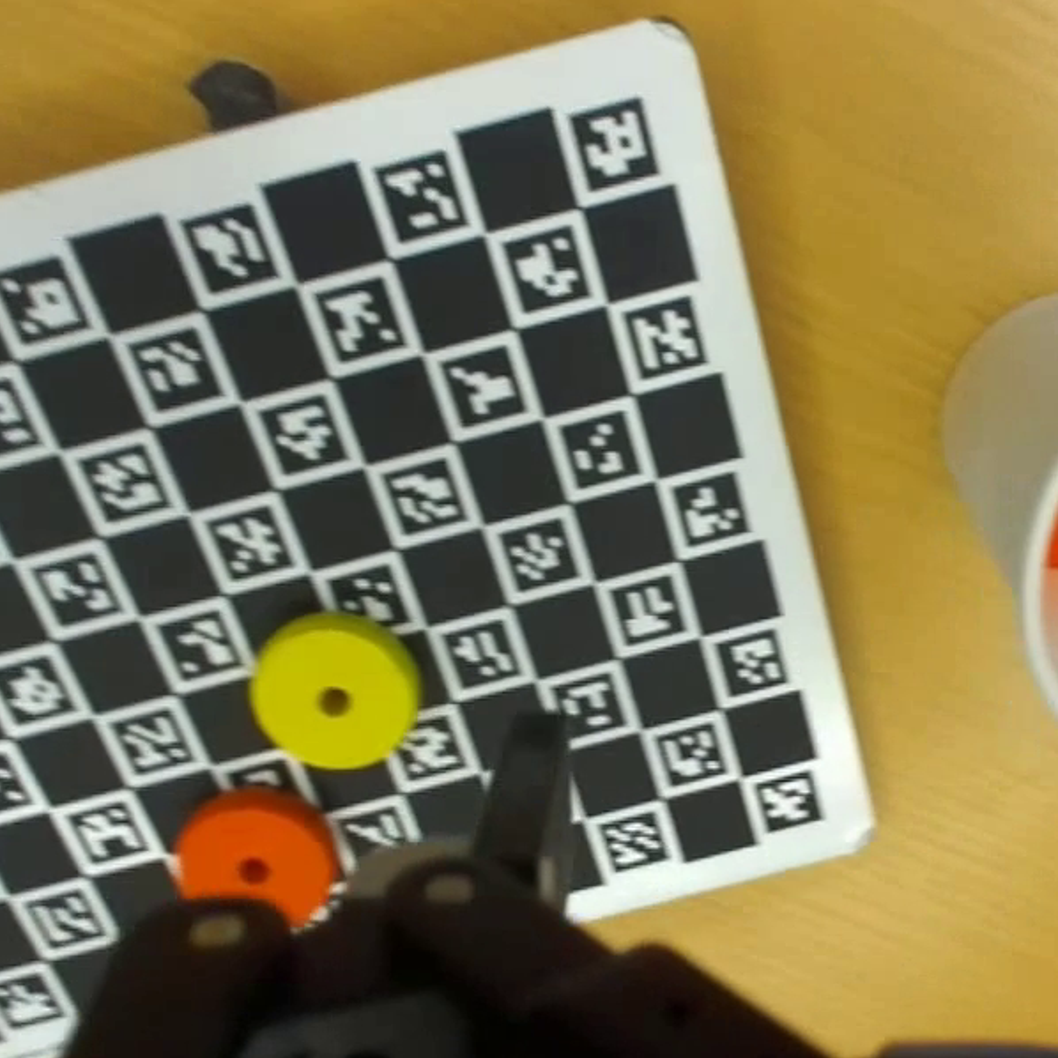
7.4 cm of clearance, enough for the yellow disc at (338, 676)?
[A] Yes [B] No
A
